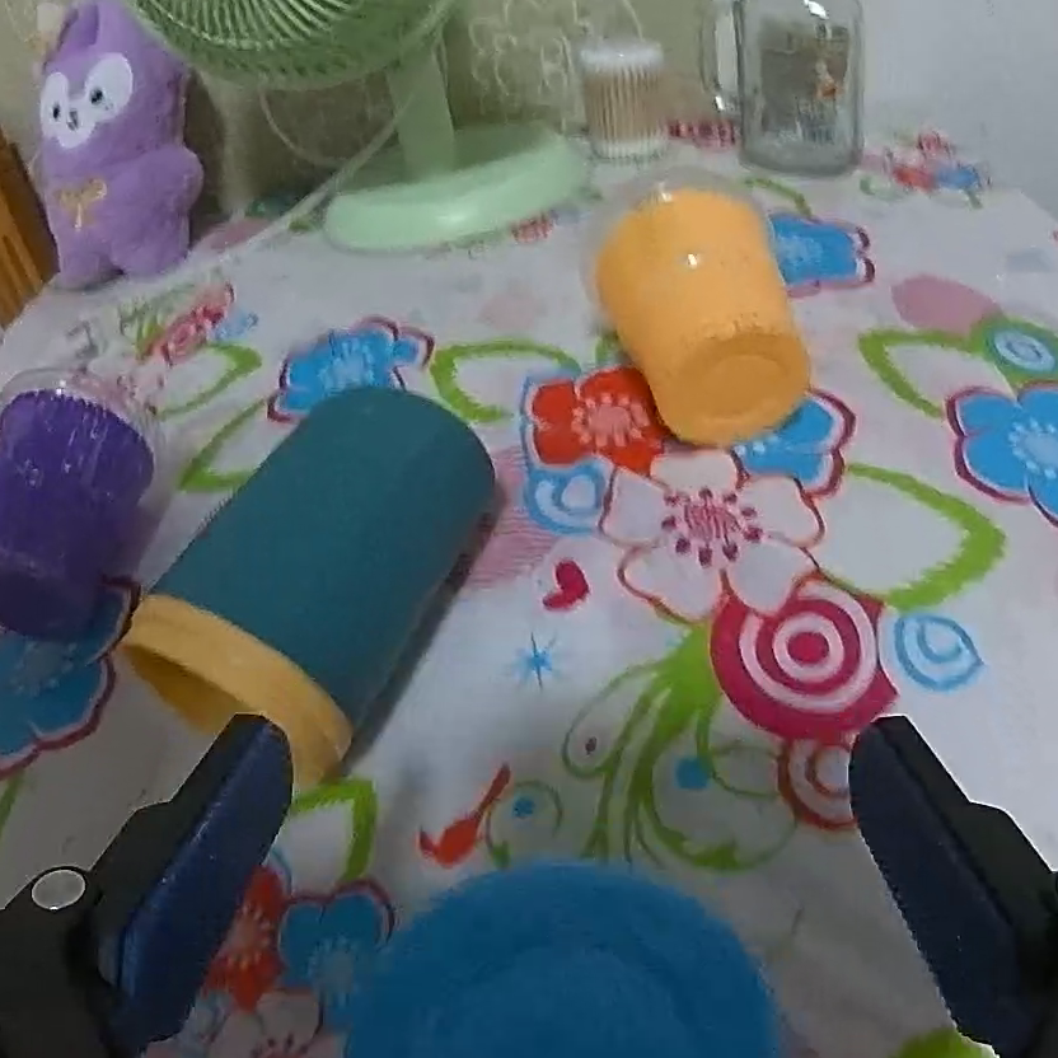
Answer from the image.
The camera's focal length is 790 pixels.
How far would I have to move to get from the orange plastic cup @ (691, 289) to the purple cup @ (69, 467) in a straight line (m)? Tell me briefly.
From the orange plastic cup @ (691, 289) to the purple cup @ (69, 467) it is 0.223m.
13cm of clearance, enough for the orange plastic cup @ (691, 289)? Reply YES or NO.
YES
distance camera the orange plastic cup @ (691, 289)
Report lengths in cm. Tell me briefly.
The z-distance from the camera to the orange plastic cup @ (691, 289) is 24.7cm.
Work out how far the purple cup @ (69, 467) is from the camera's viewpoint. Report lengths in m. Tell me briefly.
The distance between the lens and the purple cup @ (69, 467) is 0.235m.
